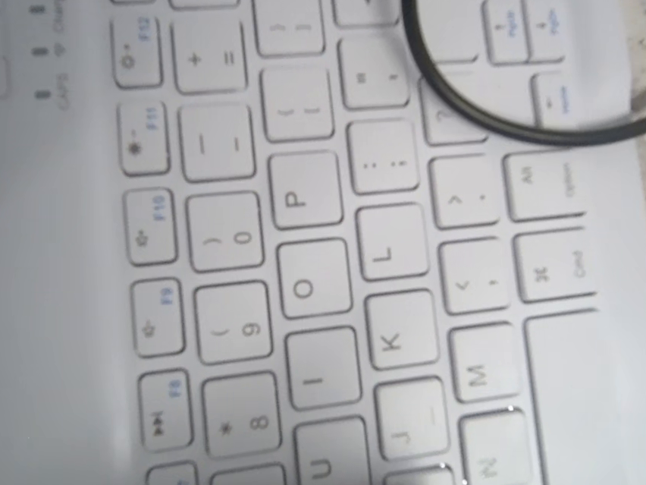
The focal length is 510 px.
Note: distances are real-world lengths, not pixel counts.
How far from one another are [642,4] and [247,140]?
10.0cm

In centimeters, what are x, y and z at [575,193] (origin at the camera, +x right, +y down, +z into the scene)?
(5.5, -1.0, 11.3)

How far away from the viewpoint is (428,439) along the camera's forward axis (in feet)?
0.334

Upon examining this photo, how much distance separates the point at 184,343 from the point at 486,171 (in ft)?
0.231

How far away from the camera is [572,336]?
0.110 meters

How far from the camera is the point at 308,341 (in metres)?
0.100

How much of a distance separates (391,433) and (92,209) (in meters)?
0.071

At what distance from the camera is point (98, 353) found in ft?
0.308

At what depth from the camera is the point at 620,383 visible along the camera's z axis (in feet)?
0.364

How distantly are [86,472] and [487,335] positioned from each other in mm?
81

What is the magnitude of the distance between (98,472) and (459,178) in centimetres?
8.8

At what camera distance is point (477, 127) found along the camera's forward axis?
4.35 inches

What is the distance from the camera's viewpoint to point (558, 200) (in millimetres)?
112

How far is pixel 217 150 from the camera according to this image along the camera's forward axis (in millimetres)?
101

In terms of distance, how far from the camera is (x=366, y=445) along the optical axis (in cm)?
10.0

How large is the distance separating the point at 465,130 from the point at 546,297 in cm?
3.7

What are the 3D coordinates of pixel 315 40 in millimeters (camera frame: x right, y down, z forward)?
(-1, -39, 107)

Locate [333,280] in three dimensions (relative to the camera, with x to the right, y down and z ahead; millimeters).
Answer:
(2, 7, 102)
